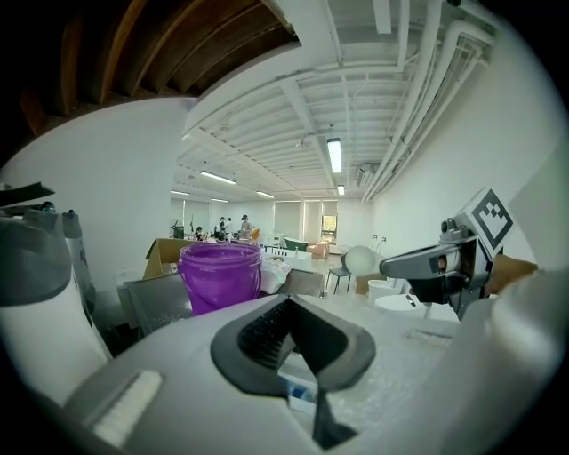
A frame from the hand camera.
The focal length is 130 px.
Query: point (x=300, y=107) vs point (x=319, y=179), which is further away
Result: Point (x=319, y=179)
Query: Which one is closer to the lens, point (x=259, y=172) or point (x=366, y=288), in this image?
Result: Point (x=366, y=288)
Query: Give the depth of point (x=212, y=151) relative to the camera. Use feet.
Result: 8.1 feet
